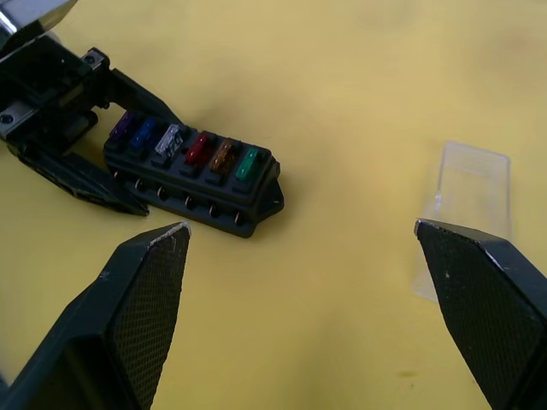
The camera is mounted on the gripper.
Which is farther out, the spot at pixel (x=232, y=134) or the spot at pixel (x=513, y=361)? the spot at pixel (x=232, y=134)
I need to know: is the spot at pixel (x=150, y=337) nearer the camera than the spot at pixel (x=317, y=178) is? yes
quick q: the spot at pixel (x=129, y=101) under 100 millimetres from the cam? no
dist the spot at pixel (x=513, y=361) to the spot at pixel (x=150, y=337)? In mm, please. around 72 millimetres
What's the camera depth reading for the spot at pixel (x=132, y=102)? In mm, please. around 219 millimetres
